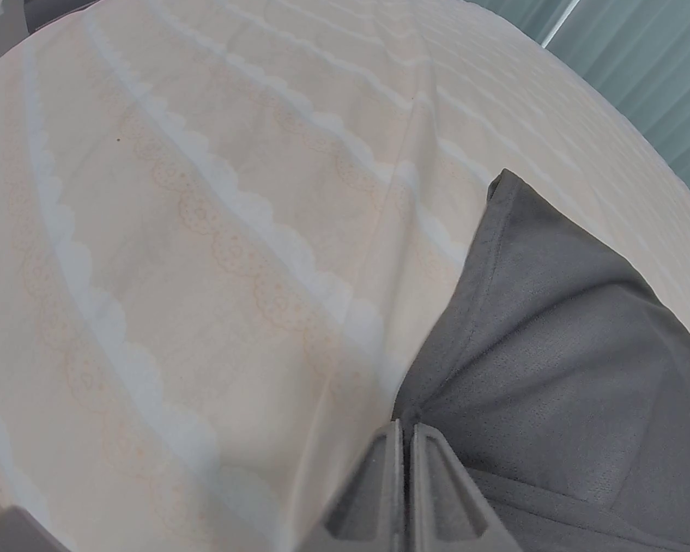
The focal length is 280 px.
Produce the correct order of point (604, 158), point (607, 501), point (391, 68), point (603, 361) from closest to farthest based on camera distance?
1. point (607, 501)
2. point (603, 361)
3. point (391, 68)
4. point (604, 158)

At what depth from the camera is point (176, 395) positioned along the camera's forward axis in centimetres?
9.2

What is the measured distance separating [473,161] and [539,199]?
0.057 m

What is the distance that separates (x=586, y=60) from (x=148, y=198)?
163.1 cm

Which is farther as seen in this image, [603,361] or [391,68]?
[391,68]

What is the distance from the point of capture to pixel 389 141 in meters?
0.176

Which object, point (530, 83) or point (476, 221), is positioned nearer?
point (476, 221)

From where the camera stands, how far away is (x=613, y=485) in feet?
0.275

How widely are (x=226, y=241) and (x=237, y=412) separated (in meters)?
0.069

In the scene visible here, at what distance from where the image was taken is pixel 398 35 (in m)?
0.288

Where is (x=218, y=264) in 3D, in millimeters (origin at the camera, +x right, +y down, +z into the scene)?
(-53, -5, 117)

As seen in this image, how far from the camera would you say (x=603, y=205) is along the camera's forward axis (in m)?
0.222

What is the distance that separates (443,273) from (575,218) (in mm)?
166

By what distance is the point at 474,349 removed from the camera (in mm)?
111

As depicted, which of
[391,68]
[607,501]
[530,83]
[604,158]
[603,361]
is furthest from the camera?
[530,83]

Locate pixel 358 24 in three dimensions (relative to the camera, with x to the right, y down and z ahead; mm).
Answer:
(1, -313, 285)

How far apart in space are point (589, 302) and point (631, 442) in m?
0.094

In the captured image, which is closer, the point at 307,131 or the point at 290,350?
the point at 290,350

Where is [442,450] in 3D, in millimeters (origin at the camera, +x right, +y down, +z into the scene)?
(25, 49, 68)

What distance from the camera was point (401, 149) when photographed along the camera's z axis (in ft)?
0.554

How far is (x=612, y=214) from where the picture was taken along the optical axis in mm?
219

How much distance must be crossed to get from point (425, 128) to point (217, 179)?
14.1 centimetres

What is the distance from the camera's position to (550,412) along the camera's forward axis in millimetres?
102
